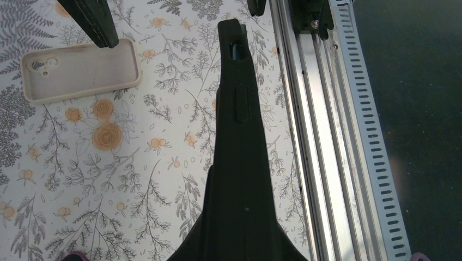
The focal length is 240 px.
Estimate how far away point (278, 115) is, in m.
0.364
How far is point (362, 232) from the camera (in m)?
0.340
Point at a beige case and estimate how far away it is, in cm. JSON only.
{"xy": [80, 70], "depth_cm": 33.5}
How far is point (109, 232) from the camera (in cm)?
29.8
